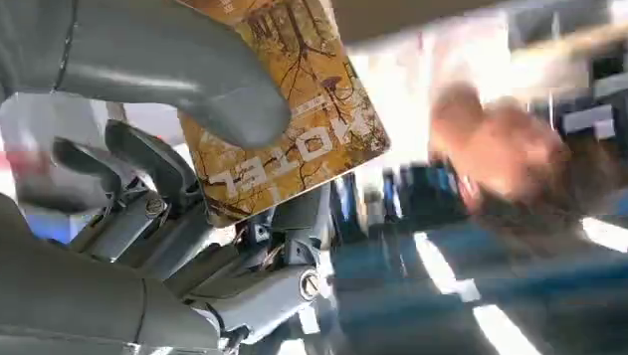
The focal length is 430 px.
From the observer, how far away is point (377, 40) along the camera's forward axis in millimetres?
207

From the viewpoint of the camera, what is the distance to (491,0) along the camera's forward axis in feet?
0.66

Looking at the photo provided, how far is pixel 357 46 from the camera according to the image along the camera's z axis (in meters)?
0.21

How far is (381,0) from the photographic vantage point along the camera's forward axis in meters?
0.21

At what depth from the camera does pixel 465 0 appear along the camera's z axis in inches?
7.99

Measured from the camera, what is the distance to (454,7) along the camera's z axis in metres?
0.20

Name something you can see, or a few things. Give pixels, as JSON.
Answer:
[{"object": "card", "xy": [292, 93]}]
